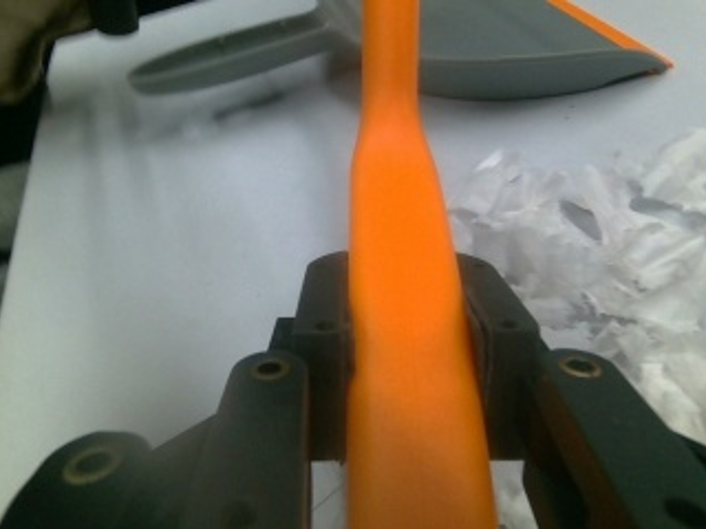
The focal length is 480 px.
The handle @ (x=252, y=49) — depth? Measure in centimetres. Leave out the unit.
23.9
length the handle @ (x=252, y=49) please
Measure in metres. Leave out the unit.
0.103
